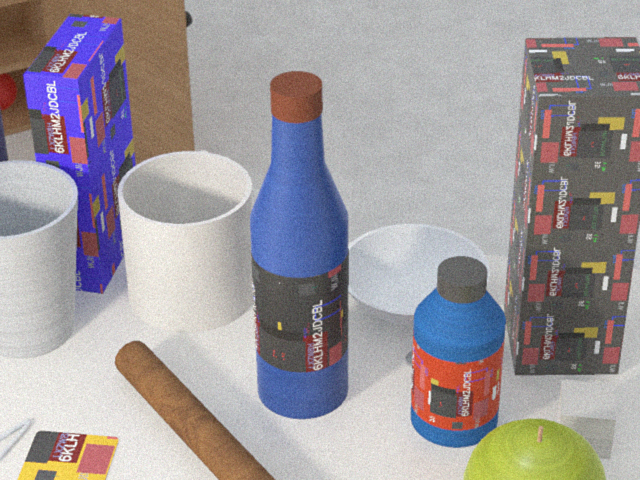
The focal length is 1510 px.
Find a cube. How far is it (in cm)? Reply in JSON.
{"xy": [589, 412], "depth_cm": 92.6}
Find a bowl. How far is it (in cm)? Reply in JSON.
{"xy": [402, 267], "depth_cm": 109.1}
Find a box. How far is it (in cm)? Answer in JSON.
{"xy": [574, 205], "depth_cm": 92.3}
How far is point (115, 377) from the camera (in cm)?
100.7
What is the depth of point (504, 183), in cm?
271.7
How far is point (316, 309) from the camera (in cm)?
92.1
